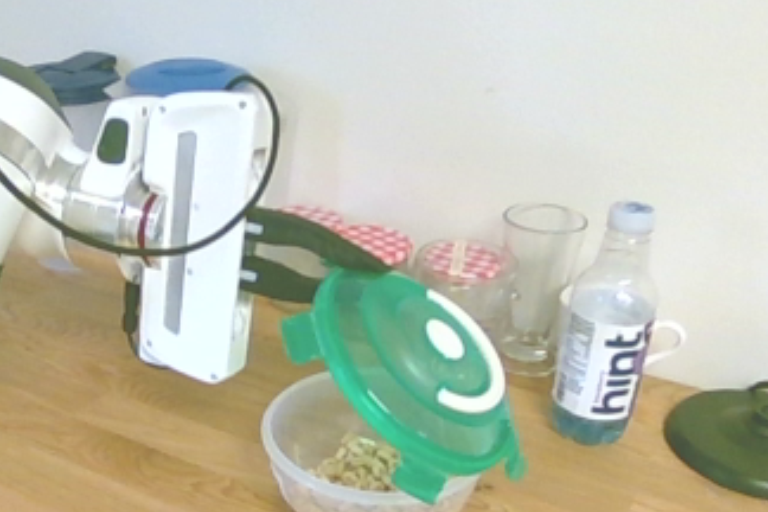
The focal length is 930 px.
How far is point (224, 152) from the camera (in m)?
0.609
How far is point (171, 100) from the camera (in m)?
0.609
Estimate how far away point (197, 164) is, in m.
0.620
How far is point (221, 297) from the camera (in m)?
0.641
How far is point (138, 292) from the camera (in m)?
0.688
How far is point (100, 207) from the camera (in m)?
0.635
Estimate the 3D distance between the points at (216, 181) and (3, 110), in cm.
14.2
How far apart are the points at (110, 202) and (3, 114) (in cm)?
8.9
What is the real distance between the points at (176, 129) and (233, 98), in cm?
4.7
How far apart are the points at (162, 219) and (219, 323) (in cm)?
8.2
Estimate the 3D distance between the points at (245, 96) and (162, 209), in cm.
9.7
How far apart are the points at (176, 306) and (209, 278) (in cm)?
3.8
